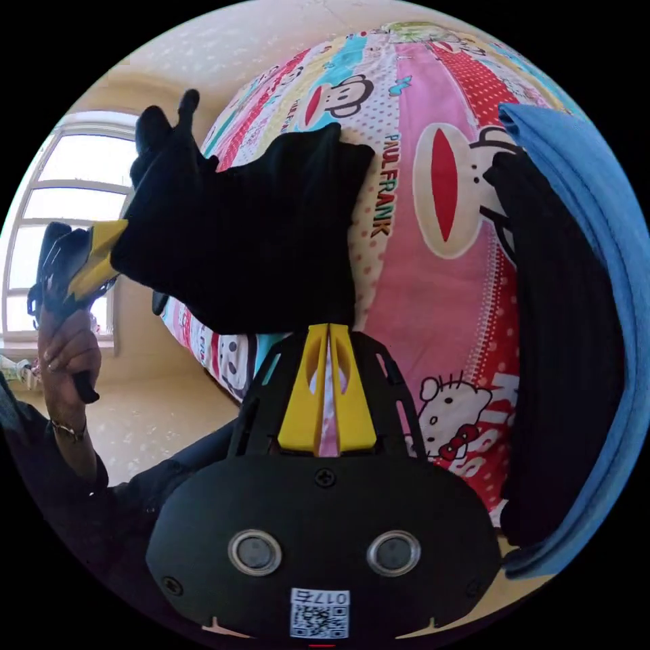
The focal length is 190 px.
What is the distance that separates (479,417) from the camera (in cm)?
15.1

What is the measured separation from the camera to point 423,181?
0.18m

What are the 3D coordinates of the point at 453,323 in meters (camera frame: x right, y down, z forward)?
(0.139, -0.010, 0.173)

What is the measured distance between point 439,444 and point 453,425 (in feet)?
0.09

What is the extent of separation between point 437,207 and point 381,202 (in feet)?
0.25

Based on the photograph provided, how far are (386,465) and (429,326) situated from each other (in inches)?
6.92

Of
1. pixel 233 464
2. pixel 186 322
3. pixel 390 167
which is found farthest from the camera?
pixel 186 322

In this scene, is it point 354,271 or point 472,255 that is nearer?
point 472,255

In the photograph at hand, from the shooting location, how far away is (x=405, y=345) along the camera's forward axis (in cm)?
19.9

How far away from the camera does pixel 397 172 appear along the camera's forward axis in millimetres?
199

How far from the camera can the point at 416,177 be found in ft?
0.61

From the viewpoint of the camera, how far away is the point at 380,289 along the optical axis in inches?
8.52

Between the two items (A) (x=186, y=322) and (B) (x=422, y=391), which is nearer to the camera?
(B) (x=422, y=391)

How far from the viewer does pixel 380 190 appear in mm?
214

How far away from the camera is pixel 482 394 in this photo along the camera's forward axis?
5.97 inches

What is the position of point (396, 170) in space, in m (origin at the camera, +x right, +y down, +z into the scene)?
(0.106, -0.230, 0.199)

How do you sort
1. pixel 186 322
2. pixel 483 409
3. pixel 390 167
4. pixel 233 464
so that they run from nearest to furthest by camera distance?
pixel 233 464, pixel 483 409, pixel 390 167, pixel 186 322

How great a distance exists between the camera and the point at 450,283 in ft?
0.57

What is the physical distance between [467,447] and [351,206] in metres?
0.34

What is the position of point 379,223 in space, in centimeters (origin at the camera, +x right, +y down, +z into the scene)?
(7.5, -14.2, 21.7)

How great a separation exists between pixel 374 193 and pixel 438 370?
0.24m

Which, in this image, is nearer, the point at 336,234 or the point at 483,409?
the point at 483,409

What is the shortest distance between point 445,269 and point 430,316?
56 mm
